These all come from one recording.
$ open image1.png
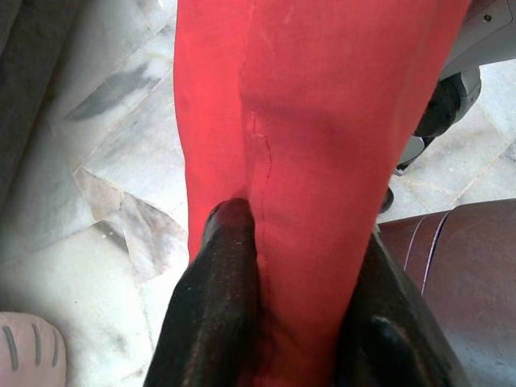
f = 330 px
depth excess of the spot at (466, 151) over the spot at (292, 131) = 629 millimetres
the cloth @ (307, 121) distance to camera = 54 millimetres
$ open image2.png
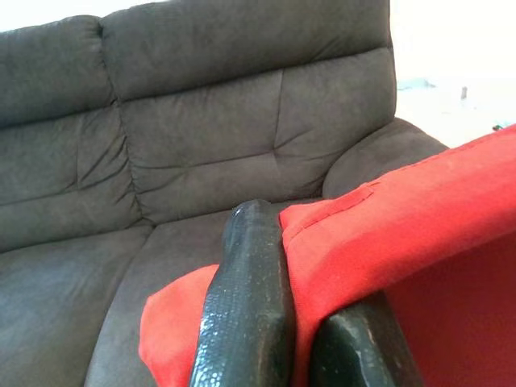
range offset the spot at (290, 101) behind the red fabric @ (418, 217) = 683 millimetres
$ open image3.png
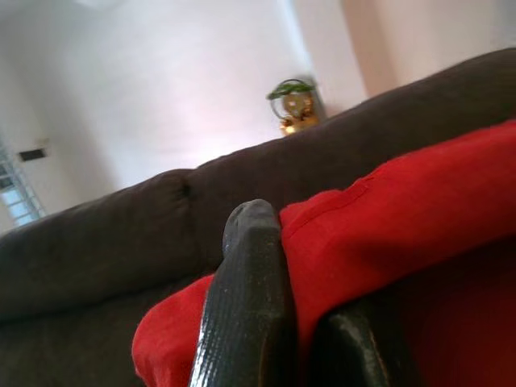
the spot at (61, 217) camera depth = 706 millimetres
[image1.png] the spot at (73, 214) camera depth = 682 millimetres
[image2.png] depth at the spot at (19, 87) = 750 millimetres
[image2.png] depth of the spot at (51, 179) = 802 millimetres
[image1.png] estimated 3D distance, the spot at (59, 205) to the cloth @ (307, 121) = 769 millimetres
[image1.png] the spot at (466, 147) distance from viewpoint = 686 millimetres
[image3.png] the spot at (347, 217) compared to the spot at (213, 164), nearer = the spot at (347, 217)
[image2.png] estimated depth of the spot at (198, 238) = 692 millimetres
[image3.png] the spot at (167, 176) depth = 648 millimetres
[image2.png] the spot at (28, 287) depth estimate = 639 millimetres
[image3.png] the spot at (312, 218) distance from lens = 65 millimetres
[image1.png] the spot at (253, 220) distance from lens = 69 millimetres
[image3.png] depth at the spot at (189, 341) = 74 millimetres
